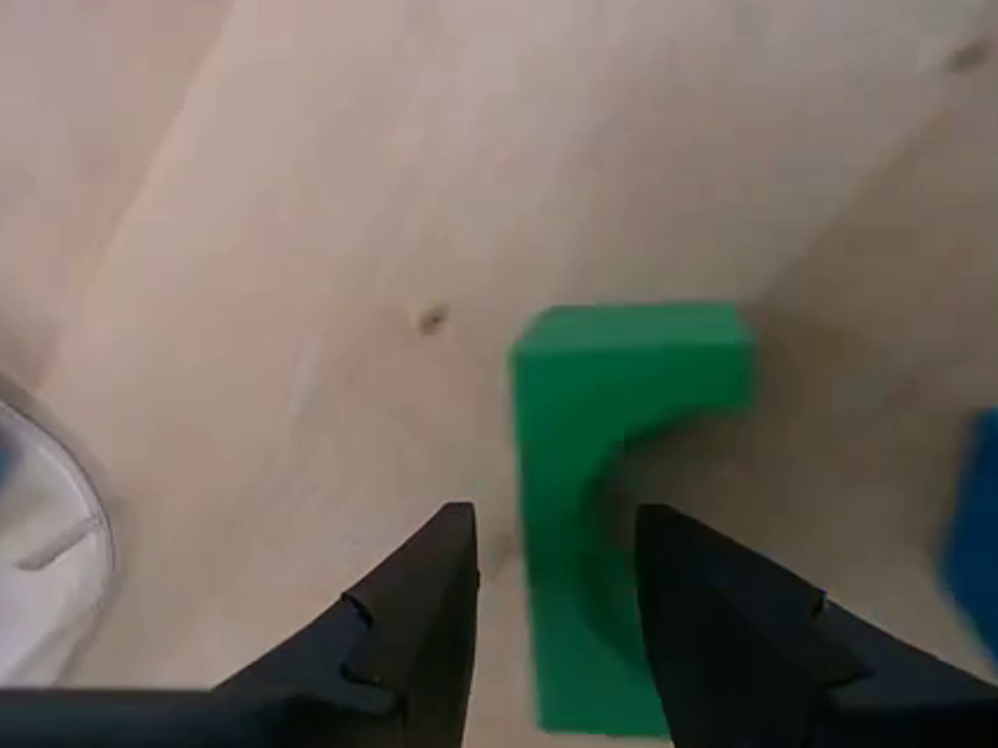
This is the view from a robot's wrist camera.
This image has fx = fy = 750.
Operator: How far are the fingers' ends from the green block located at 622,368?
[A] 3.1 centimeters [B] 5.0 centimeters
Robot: A
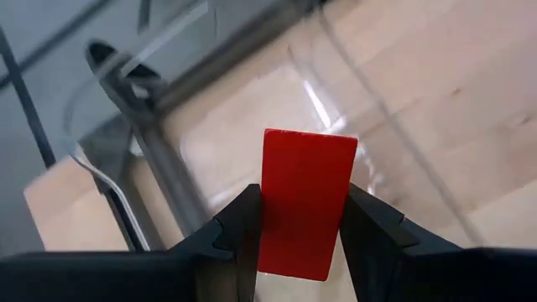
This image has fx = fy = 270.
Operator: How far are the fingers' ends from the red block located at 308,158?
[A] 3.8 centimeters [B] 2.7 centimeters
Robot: B
